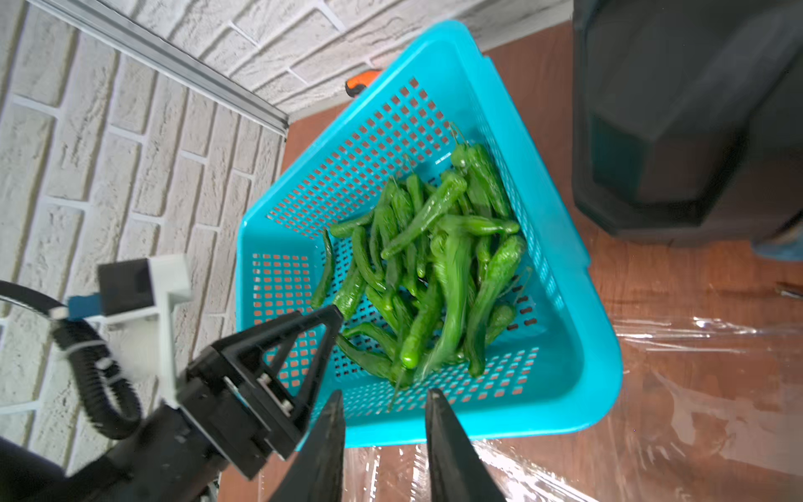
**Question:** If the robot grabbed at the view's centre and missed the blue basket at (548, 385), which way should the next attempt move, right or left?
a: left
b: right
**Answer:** b: right

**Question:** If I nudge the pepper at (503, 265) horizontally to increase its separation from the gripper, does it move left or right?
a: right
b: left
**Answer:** a: right

